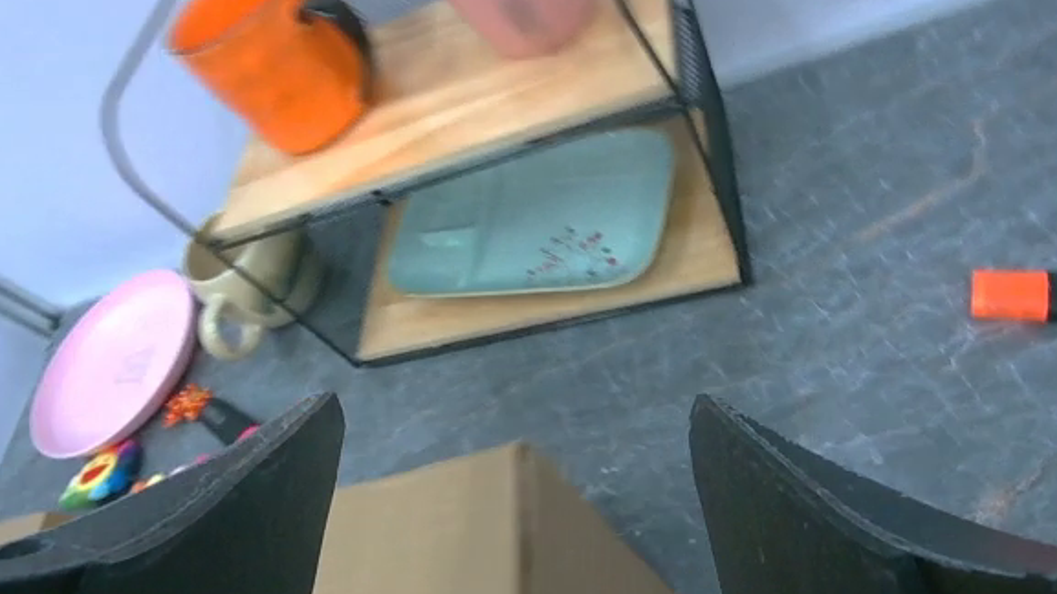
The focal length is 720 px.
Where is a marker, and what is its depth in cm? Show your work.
Position in the image: (1026, 296)
Edge pixels: (1042, 270), (1042, 321)
Span in the image = 321 - 270 = 51 px
Physical span ≈ 2.6 cm
Distance = focal length · physical span / span in the image = 720 · 2.6 / 51 = 36.7 cm
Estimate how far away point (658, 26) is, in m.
0.344
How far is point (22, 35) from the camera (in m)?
0.550
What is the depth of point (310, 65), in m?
0.381
